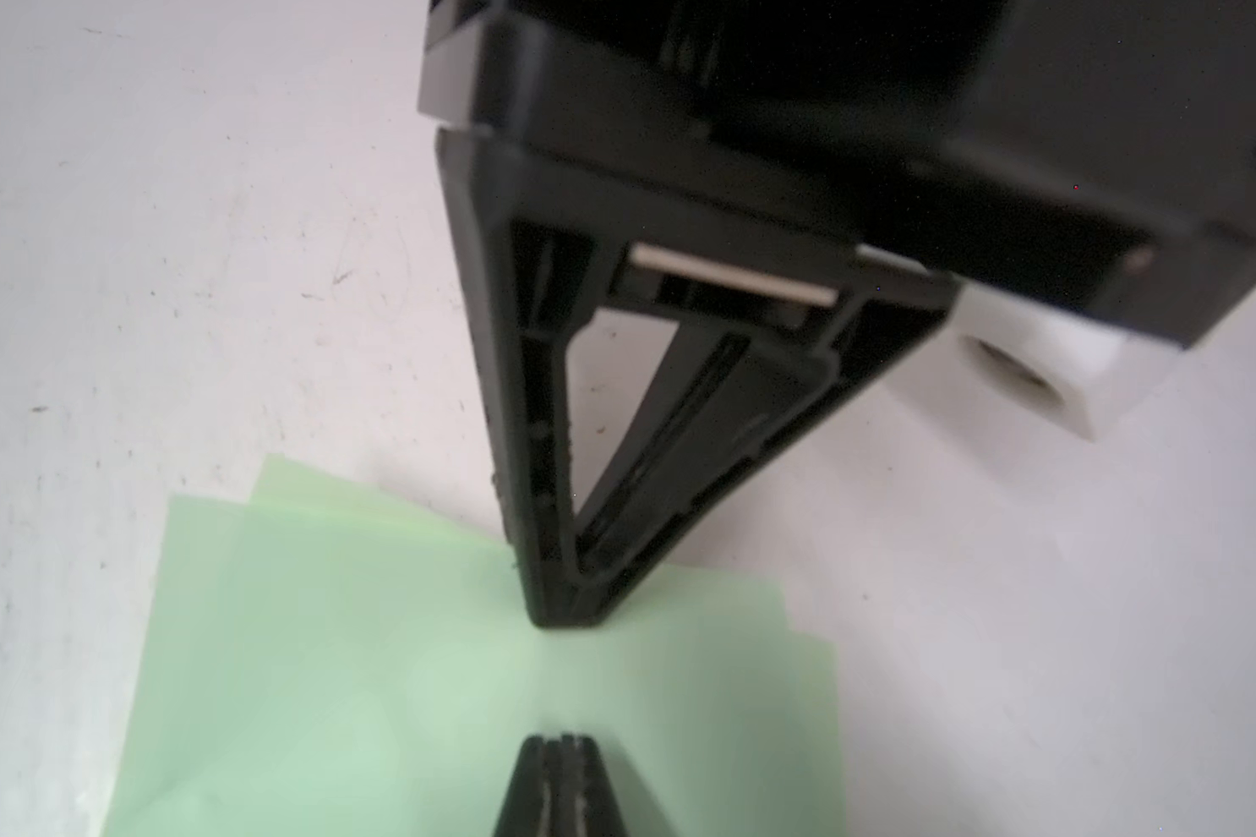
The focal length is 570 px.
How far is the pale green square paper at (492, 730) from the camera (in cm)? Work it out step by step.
Physical size ≈ 12.6 cm
Opposite edges: (143, 656), (843, 806)
Size in pixels = √((843 - 143)² + (806 - 656)²) = 716 px
Depth = focal length · physical size / size in pixels = 570 · 12.6 / 716 = 10.0 cm
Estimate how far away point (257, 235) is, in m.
0.16
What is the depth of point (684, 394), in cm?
9.2
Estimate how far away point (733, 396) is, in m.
0.09
